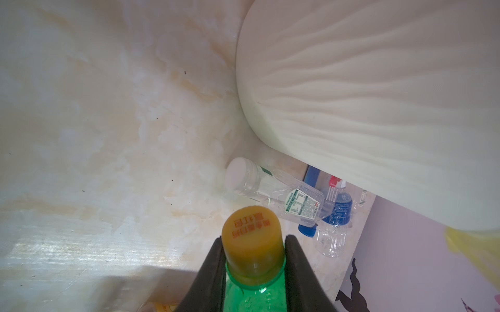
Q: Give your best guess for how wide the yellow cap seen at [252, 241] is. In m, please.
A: 0.027 m
